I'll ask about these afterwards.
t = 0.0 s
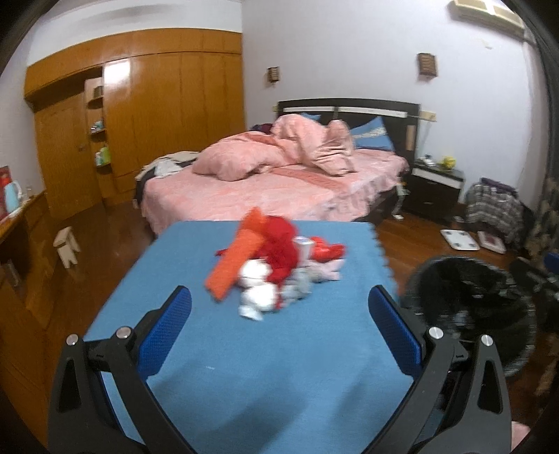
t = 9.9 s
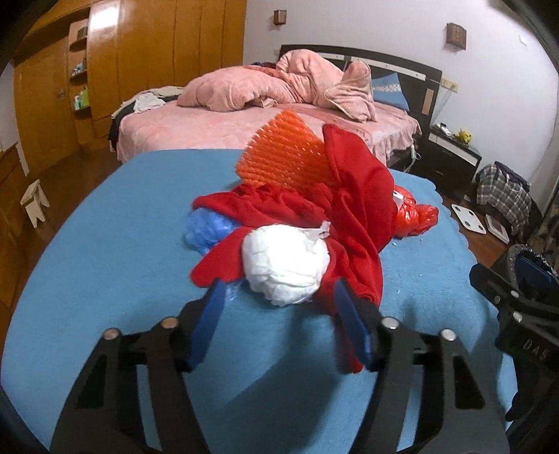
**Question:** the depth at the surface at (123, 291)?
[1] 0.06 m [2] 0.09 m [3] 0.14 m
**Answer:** 3

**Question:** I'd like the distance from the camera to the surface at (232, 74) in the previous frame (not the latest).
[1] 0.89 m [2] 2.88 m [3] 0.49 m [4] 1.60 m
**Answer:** 2

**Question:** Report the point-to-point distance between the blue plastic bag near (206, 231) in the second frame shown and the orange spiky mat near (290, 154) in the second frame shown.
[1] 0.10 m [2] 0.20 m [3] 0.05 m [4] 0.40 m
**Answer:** 1

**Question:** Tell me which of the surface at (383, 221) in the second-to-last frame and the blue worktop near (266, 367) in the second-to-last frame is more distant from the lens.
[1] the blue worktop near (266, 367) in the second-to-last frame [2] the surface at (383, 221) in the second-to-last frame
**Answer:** 2

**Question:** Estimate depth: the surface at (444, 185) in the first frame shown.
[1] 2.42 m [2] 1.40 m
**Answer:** 2

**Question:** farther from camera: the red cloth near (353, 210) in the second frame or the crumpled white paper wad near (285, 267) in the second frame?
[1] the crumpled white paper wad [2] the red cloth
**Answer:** 2

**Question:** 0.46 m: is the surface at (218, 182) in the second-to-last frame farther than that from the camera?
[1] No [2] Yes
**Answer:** 2

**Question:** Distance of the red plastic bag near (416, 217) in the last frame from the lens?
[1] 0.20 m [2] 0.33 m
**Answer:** 1

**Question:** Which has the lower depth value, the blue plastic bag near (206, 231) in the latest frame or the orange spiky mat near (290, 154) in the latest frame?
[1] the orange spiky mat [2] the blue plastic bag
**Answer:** 2

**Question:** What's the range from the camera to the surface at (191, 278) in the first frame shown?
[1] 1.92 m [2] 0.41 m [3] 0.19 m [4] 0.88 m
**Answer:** 2

